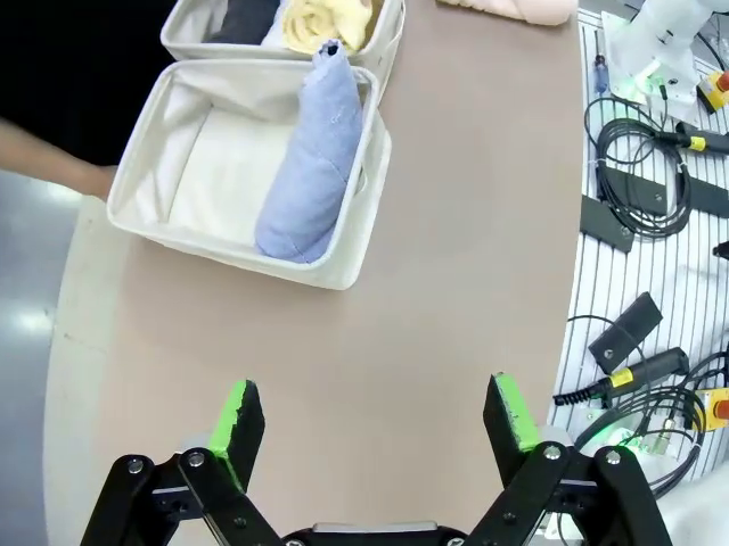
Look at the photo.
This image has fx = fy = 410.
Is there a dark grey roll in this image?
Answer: Yep.
